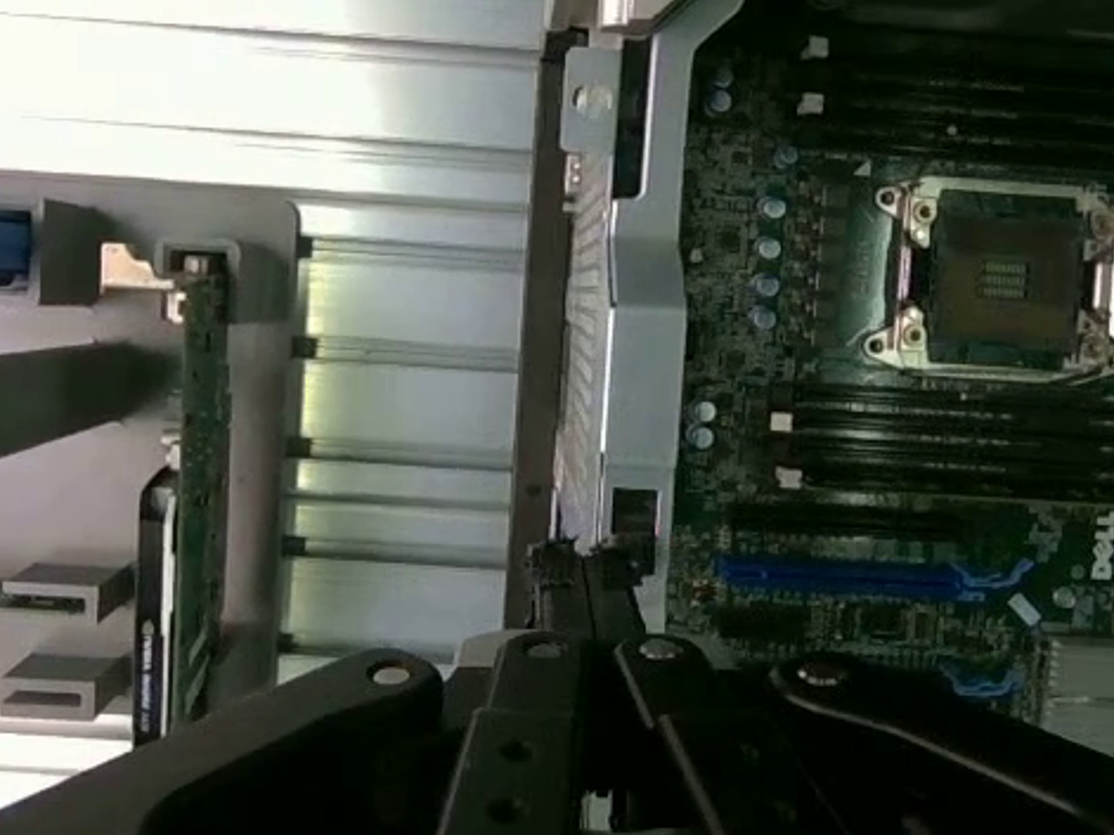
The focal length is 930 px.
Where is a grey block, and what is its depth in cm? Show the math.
Location: (55, 687)
Edge pixels: (64, 717), (66, 656)
Span in pixels = sqrt((66 - 64)^2 + (717 - 656)^2) = 61 px
Real span ≈ 2.2 cm
Distance = focal length * real span / span in pixels = 930 * 2.2 / 61 = 33.5 cm
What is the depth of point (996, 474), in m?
0.35
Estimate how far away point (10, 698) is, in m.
0.34
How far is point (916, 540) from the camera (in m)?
0.35
